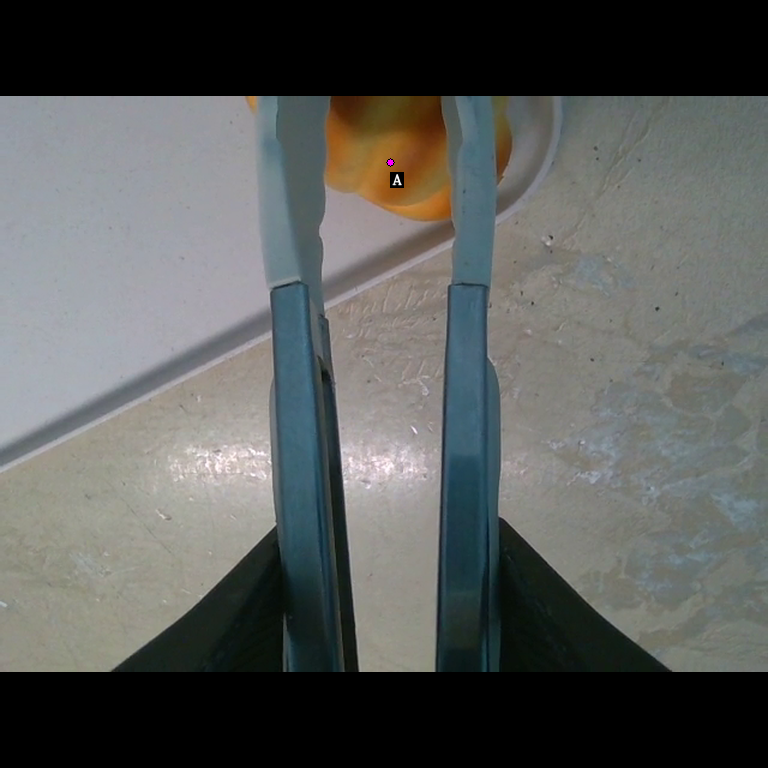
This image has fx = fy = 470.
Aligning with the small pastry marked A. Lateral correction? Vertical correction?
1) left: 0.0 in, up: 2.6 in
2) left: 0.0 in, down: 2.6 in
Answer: 1) left: 0.0 in, up: 2.6 in
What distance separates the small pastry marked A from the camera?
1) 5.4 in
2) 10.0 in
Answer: 1) 5.4 in
